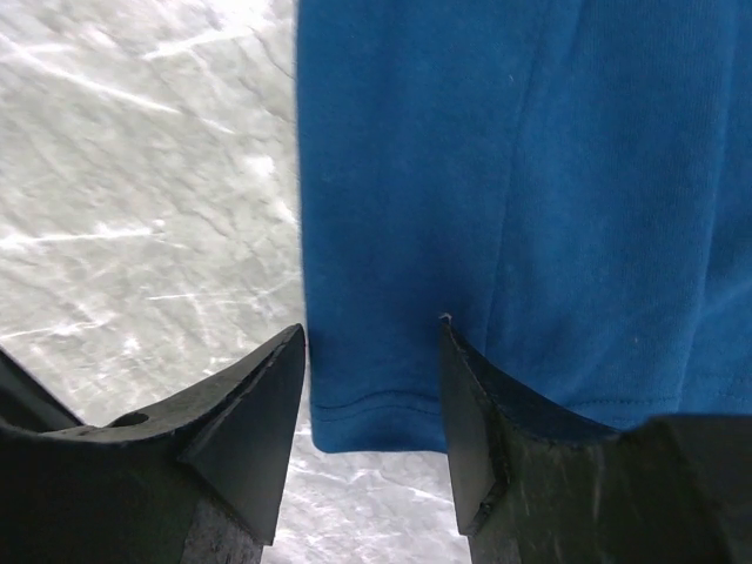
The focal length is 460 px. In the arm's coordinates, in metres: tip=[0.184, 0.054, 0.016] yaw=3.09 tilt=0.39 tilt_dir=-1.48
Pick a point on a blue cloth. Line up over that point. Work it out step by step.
Blue cloth: at (525, 169)
Where the gripper would land: (370, 325)
Offset right in the image: about 0.044 m
Offset up in the image: about 0.053 m
Image right, in the arm's axes = (cos(yaw), sin(yaw)) = (cos(3.09), sin(3.09)) = (-0.999, 0.052)
Image up, in the arm's axes = (-sin(yaw), cos(yaw)) = (-0.052, -0.999)
Move = offset right * image right + offset up * image up = 0.044 * (-0.999, 0.052) + 0.053 * (-0.052, -0.999) = (-0.047, -0.051) m
Goal = tip + move = (0.184, 0.054) + (-0.047, -0.051) = (0.137, 0.003) m
Length of the move = sqrt((-0.047)^2 + (-0.051)^2) = 0.069 m
Lined up already (within 0.02 m)? 0.069 >= 0.02, so no
